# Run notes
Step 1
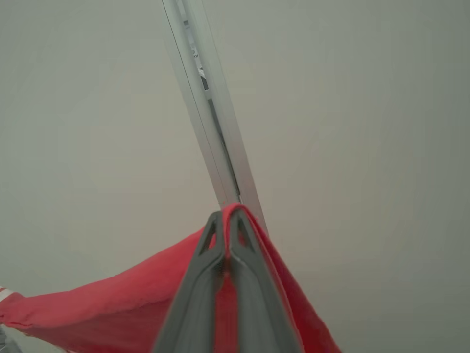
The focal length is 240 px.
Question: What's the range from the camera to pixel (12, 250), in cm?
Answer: 61.5

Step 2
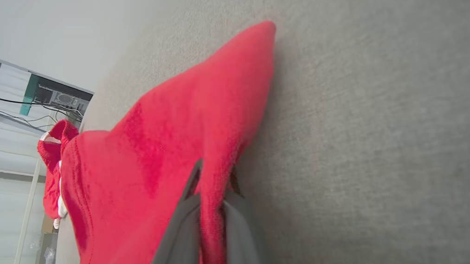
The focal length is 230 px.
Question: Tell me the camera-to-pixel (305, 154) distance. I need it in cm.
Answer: 10.1

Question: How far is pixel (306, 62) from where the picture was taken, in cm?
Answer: 11.1

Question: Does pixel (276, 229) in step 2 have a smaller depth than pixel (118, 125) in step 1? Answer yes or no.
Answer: Yes.

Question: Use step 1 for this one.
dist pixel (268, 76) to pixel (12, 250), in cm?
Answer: 78.8

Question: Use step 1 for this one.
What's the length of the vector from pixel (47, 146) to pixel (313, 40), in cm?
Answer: 56.7

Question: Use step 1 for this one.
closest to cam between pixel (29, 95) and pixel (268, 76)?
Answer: pixel (268, 76)

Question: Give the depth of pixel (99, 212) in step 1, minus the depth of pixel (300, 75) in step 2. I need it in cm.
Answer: 40.2

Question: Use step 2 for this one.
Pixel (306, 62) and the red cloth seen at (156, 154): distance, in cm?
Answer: 10.1

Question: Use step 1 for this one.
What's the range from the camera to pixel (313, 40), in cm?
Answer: 33.9

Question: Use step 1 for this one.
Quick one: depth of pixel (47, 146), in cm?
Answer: 51.0

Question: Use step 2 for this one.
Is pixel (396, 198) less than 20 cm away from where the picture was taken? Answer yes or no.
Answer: Yes.

